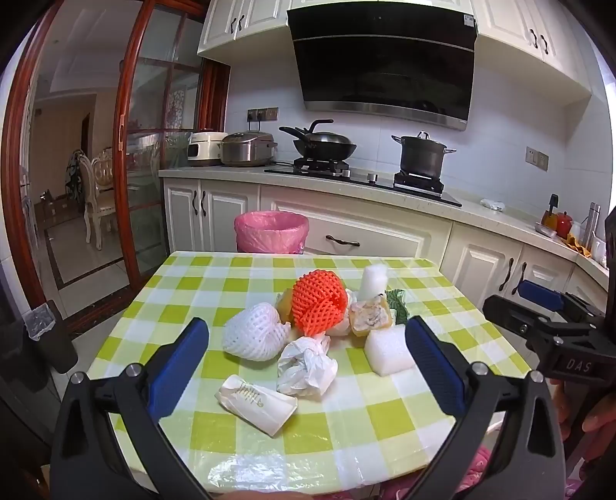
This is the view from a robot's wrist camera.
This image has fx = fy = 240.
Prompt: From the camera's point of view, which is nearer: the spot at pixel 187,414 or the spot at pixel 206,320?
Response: the spot at pixel 187,414

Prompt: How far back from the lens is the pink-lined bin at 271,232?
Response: 66.4 cm

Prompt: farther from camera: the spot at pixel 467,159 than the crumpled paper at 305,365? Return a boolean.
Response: true

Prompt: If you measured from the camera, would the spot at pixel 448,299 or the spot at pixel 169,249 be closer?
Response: the spot at pixel 448,299

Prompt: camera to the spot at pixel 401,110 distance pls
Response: 99.5 cm

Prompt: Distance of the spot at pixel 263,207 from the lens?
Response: 96.6 cm

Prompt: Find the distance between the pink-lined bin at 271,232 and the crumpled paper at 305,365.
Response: 45.2 cm

